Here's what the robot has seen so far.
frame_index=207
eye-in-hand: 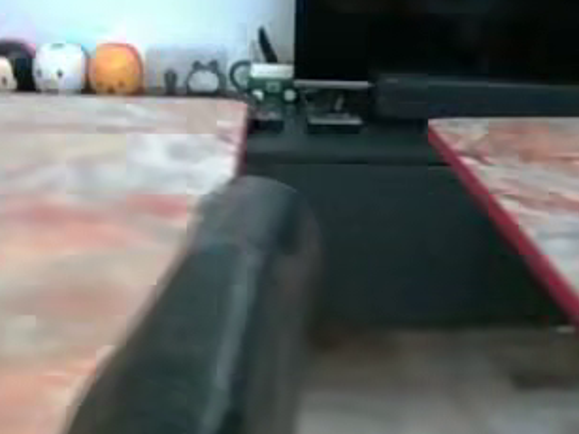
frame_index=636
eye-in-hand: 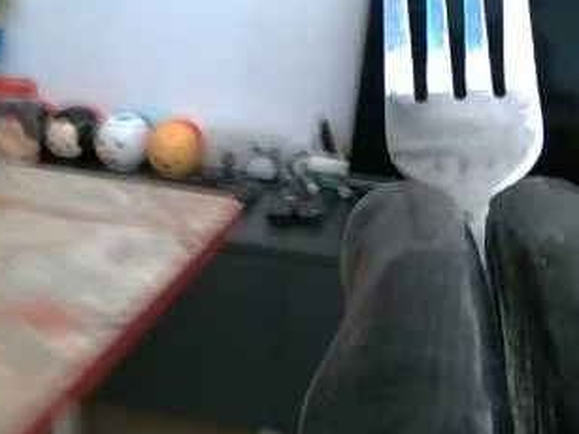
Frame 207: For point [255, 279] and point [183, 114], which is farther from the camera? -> point [183, 114]
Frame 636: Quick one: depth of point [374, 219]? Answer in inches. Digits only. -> 3.5
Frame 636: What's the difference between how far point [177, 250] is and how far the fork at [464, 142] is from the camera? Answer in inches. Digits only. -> 23.1
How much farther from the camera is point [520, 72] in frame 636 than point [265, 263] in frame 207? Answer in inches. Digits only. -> 1.5
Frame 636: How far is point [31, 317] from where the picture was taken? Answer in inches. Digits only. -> 21.1
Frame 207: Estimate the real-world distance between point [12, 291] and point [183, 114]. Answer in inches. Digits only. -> 17.0
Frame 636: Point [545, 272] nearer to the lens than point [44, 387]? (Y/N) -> Y
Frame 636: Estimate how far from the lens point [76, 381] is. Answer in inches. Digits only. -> 18.3
